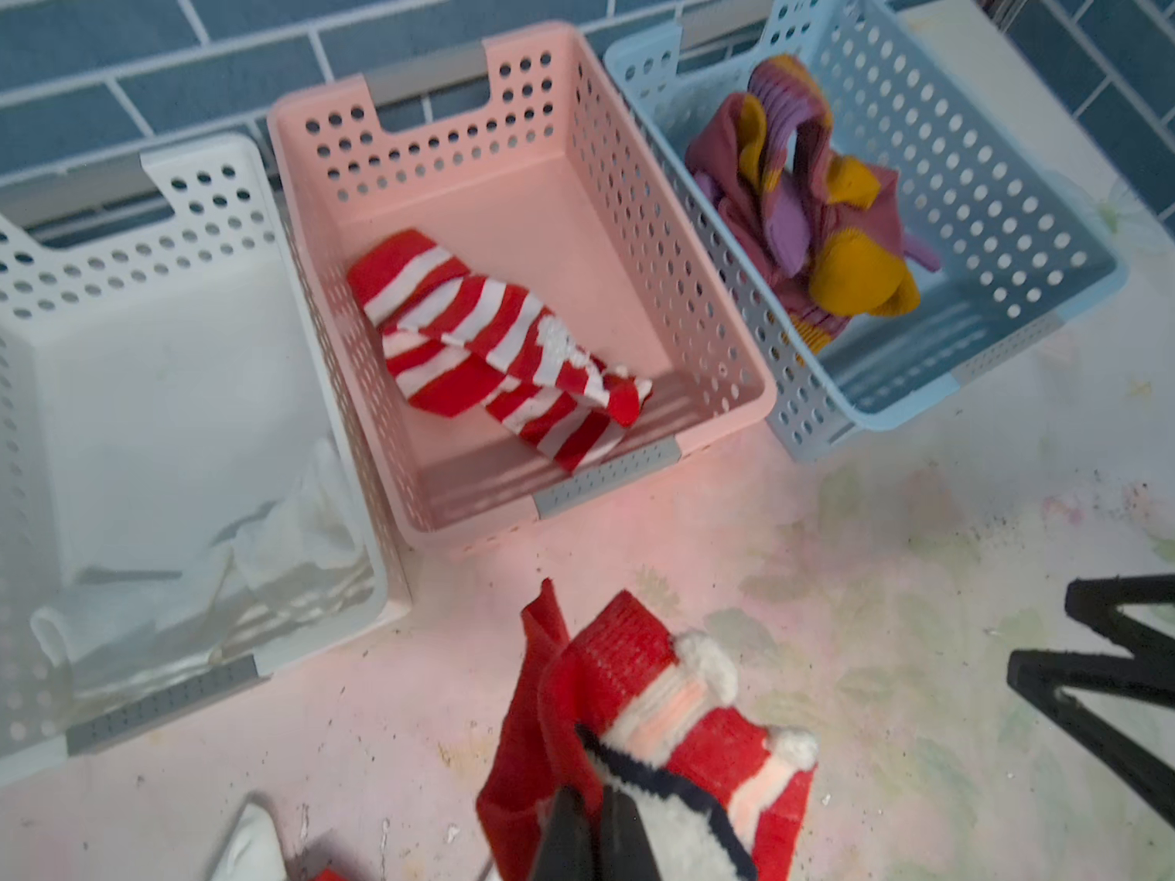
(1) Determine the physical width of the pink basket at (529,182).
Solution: 8.7 inches
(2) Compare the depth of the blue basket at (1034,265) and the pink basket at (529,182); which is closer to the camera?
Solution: The blue basket
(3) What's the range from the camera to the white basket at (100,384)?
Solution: 13.8 inches
